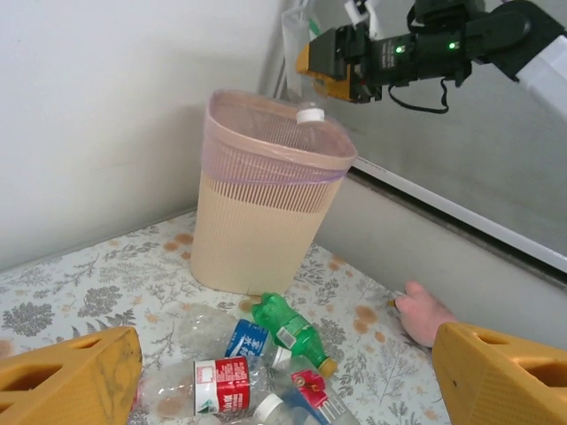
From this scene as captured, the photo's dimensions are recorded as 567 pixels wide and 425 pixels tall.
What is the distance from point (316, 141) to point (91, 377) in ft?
2.15

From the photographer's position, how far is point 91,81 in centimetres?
53.9

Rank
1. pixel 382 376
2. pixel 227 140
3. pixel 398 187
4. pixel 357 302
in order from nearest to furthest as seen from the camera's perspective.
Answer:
pixel 227 140
pixel 382 376
pixel 357 302
pixel 398 187

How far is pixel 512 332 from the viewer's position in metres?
0.78

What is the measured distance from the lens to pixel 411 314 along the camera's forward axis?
64.0 centimetres

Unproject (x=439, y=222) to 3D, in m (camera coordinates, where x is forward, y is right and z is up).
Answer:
(0.809, 0.373, -0.023)

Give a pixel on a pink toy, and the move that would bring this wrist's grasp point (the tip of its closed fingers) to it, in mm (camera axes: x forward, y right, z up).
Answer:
(425, 312), offset (539, 264, -146)

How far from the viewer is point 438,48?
0.40 meters

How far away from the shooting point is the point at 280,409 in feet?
1.39

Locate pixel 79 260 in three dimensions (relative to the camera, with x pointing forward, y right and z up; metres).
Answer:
(0.597, -0.346, -0.083)

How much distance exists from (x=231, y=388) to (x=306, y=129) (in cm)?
48.8

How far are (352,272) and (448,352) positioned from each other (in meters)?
0.73

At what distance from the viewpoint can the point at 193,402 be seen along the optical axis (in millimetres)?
404

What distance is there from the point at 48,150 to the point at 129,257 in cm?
22.2

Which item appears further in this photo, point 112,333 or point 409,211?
point 409,211

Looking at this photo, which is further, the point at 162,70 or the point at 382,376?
the point at 162,70

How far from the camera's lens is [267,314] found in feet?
1.83

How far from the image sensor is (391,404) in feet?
1.74
